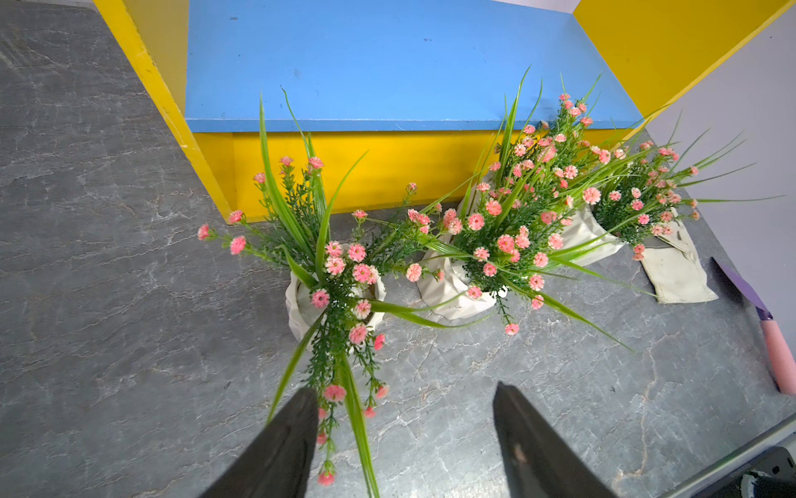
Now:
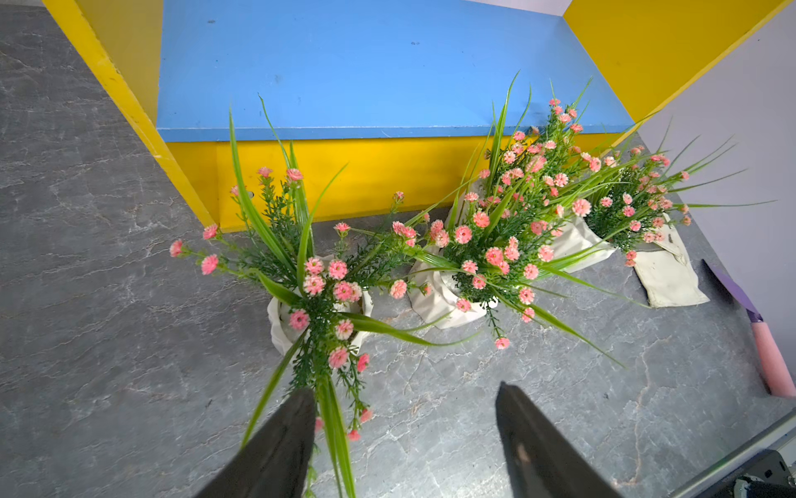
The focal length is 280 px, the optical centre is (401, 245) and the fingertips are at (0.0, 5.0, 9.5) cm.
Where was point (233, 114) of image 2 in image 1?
[262, 104]
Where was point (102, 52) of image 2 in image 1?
[141, 44]
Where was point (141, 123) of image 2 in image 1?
[171, 114]
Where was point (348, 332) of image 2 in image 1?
[366, 311]
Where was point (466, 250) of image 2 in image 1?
[477, 238]
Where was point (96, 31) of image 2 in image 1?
[137, 25]
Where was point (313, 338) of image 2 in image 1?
[330, 320]
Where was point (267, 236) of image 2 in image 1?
[290, 221]
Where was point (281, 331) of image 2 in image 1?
[299, 315]
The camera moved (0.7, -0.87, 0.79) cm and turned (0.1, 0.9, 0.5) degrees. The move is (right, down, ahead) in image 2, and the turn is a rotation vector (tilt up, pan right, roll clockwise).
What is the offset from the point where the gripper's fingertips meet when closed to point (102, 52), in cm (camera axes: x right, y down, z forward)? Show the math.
Match in image 1: (141, 44)
Lens distortion: small
Corrected for the turn = (141, 44) rotated by (-0.1, -0.9, -0.5) degrees = (131, 44)
Disparity in x = 131 − 102 = 29 px
Pixels from centre = 131 − 401 = -270 px
Depth = (focal length × move right − pixels from centre × move ahead) ÷ disparity = (280 × 0.7 − (-270) × 0.79) ÷ 29 = (196 − (-213.3)) ÷ 29 = 409.3 ÷ 29 = 14.1 cm
Right of the camera ≈ -15.1 cm
Down from the camera ≈ -9.1 cm
From the fingertips = (right, down, depth) − fingertips = (-15.1, -9.1, 14.1) − (0.0, 5.0, 9.5) = (-15.1, -14.1, 4.6) cm
Between the fingers? no
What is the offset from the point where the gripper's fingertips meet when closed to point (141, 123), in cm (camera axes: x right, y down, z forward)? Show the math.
Match in image 1: (171, 114)
Lens distortion: small
Corrected for the turn = (171, 114) rotated by (-0.1, -0.9, -0.5) degrees = (163, 115)
Disparity in x = 163 − 141 = 22 px
Pixels from centre = 163 − 401 = -238 px
Depth = (focal length × move right − pixels from centre × move ahead) ÷ disparity = (280 × 0.7 − (-238) × 0.79) ÷ 22 = (196 − (-188.02)) ÷ 22 = 384.02 ÷ 22 = 17.5 cm
Right of the camera ≈ -16.3 cm
Down from the camera ≈ -7.1 cm
From the fingertips = (right, down, depth) − fingertips = (-16.3, -7.1, 17.5) − (0.0, 5.0, 9.5) = (-16.3, -12.1, 8.0) cm
Between the fingers? no
